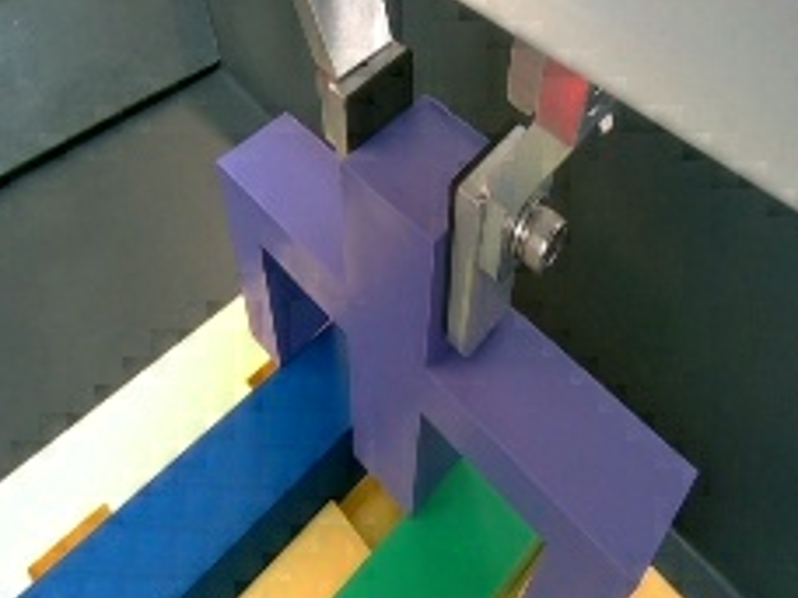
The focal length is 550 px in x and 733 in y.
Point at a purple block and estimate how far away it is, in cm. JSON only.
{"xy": [365, 236], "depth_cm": 14.1}
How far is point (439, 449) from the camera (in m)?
0.19
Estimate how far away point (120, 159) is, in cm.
40.4
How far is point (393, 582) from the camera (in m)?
0.19
